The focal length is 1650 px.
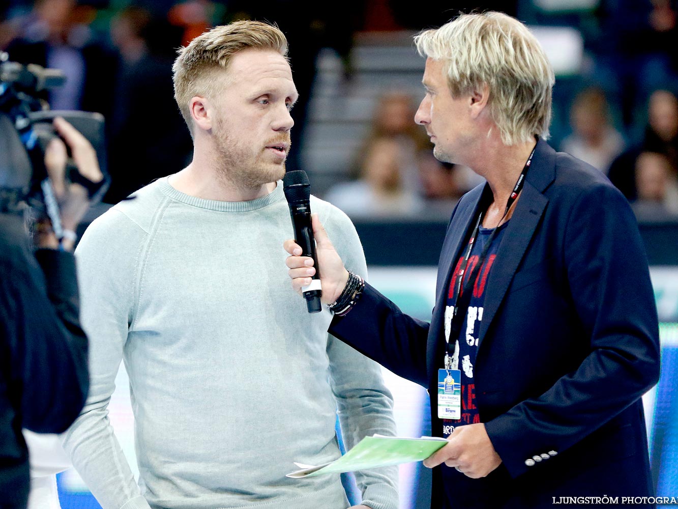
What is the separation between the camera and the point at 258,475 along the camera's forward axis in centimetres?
391

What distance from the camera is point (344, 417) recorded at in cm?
457

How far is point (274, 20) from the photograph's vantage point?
11939 mm

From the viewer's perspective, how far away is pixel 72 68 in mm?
12842

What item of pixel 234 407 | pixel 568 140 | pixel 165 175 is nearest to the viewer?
pixel 234 407

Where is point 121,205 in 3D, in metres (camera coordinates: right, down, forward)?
(-0.54, -0.12, 4.10)

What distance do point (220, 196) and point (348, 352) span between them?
630 mm

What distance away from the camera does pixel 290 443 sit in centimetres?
398

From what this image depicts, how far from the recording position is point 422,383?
440 cm

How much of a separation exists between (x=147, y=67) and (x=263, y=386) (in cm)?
745

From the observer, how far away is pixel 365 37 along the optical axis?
50.7ft

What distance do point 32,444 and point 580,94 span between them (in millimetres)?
9087

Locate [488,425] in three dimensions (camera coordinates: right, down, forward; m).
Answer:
(0.33, 0.38, 3.65)

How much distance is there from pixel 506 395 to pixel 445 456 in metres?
0.25

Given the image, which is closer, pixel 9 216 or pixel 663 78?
pixel 9 216

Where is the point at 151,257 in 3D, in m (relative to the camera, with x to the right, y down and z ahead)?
(-0.45, 0.01, 3.98)

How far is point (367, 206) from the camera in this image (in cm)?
1137

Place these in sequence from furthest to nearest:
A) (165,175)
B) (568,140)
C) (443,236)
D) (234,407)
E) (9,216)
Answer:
(568,140) > (165,175) > (443,236) > (234,407) > (9,216)

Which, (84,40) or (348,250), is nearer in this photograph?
(348,250)

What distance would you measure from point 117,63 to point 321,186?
207 centimetres

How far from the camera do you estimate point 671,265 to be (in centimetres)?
737

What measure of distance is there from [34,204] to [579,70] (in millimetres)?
11750

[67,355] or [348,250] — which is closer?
[67,355]
